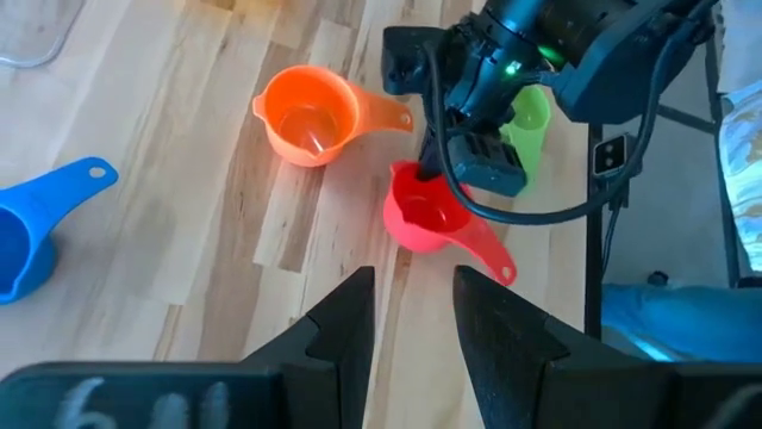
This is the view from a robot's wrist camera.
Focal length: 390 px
Q: Viewed from the camera, which direction does the orange-yellow cup seen at x=316, y=111 move if it trades places with the blue cup seen at x=38, y=201: right or left?
A: left
Q: After rotating this photo by 180 degrees, is the orange-yellow cup seen at x=316, y=111 to the right or left of the blue cup seen at x=38, y=201?
A: left
Q: Stretching a string straight from the camera to each, which of the blue cup seen at x=38, y=201 or the orange-yellow cup seen at x=316, y=111 needs more string?
A: the orange-yellow cup
